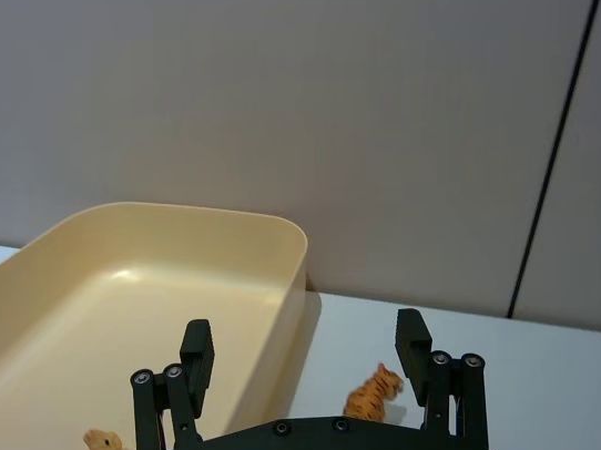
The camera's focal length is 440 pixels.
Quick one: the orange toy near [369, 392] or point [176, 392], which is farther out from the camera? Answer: orange toy near [369, 392]
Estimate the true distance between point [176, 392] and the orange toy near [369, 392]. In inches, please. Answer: 7
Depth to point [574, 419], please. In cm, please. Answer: 32
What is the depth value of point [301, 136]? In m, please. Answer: 0.38
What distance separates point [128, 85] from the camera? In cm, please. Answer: 39
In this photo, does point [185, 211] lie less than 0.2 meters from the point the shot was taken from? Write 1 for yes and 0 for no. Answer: 0
